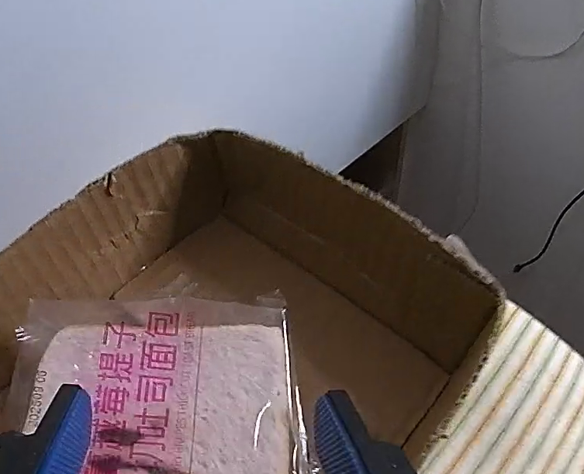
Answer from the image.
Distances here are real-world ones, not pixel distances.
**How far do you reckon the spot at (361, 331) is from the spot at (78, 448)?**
around 14.5 centimetres

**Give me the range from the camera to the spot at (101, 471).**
around 13.9 centimetres

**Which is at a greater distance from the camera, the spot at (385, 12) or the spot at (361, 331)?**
the spot at (385, 12)

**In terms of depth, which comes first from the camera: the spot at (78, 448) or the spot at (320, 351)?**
the spot at (78, 448)

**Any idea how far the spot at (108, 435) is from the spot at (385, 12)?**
around 41.0 centimetres

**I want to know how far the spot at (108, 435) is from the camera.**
around 14.7 centimetres

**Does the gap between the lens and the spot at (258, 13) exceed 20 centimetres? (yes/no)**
yes

